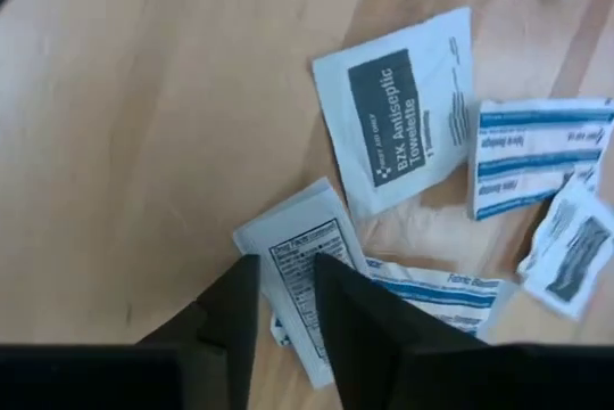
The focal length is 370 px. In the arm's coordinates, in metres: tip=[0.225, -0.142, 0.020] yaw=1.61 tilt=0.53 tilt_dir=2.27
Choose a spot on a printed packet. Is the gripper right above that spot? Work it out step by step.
Printed packet: at (299, 261)
Spot straight below the gripper: (287, 272)
Offset right in the image: about 0.003 m
Offset up in the image: about 0.003 m
Image right, in the arm's axes = (cos(yaw), sin(yaw)) = (cos(1.61), sin(1.61)) = (-0.039, 0.999)
Image up, in the arm's axes = (-sin(yaw), cos(yaw)) = (-0.999, -0.039)
Move = offset right * image right + offset up * image up = 0.003 * (-0.039, 0.999) + 0.003 * (-0.999, -0.039) = (-0.003, 0.003) m
New position = tip + move = (0.225, -0.142) + (-0.003, 0.003) = (0.222, -0.139) m
Distance to move = sqrt((-0.003)^2 + 0.003^2) = 0.004 m
Lined up (within 0.02 m)? 0.004 < 0.02, so yes
